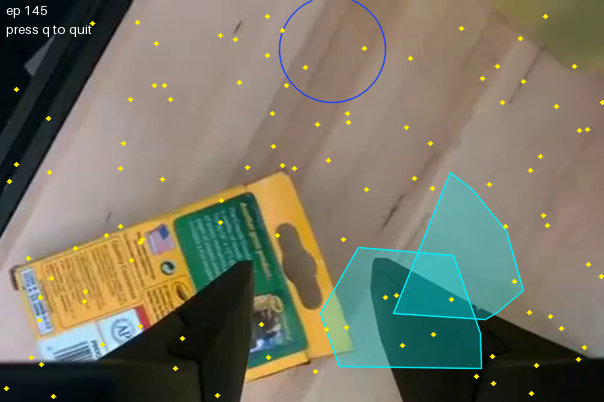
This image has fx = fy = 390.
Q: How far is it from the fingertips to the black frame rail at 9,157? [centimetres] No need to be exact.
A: About 14 cm.
